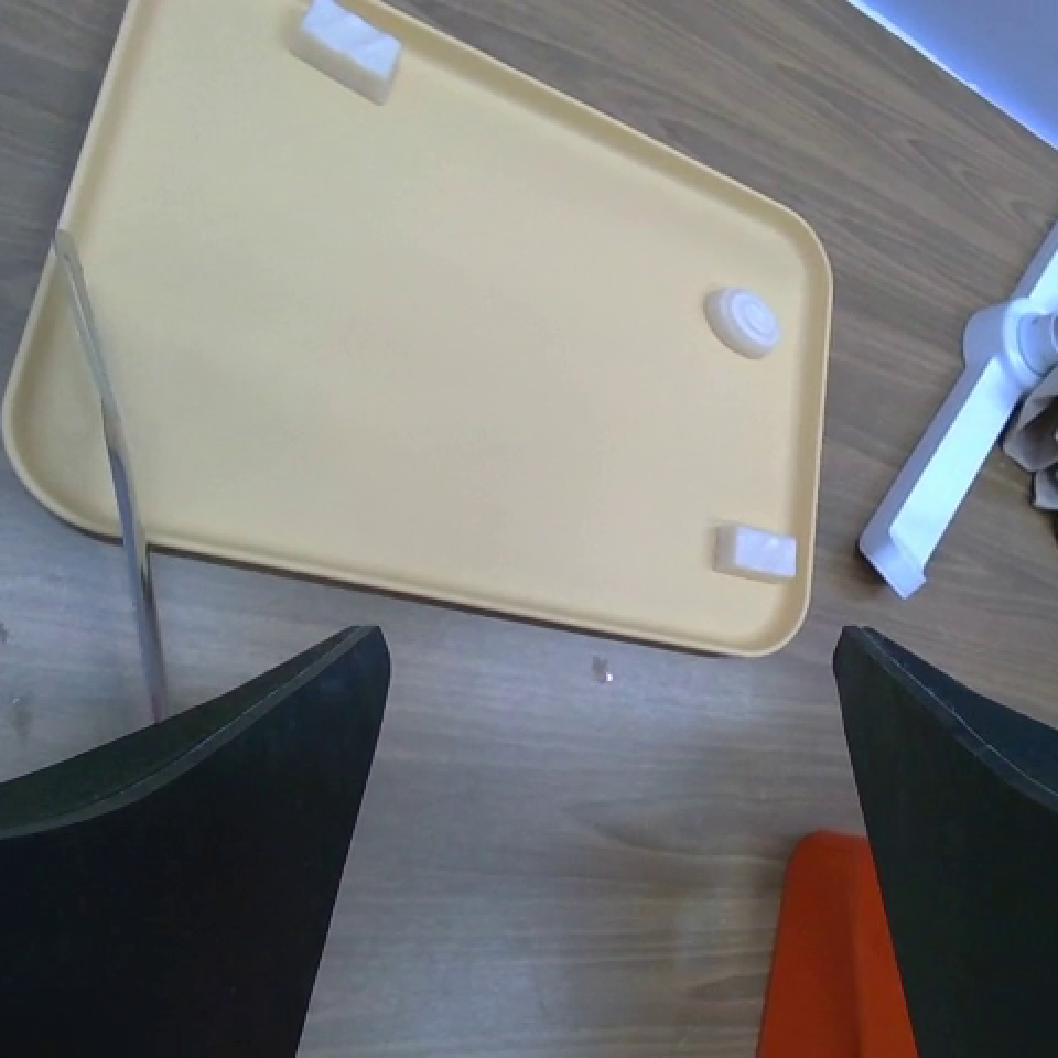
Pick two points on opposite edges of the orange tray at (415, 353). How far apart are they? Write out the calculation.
Real span ≈ 30.6 cm
Edges: (78, 238), (823, 381)
Span in the image = √((823 - 78)² + (381 - 238)²) = 759 px
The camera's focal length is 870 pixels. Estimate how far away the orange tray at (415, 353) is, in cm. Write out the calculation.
Depth = focal length · real span / span in the image = 870 · 30.6 / 759 = 35.1 cm
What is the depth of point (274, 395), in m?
0.30
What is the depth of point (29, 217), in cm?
27.1
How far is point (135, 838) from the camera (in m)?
0.08
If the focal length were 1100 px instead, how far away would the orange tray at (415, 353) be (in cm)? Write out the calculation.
Depth = focal length · real span / span in the image = 1100 · 30.6 / 759 = 44.3 cm
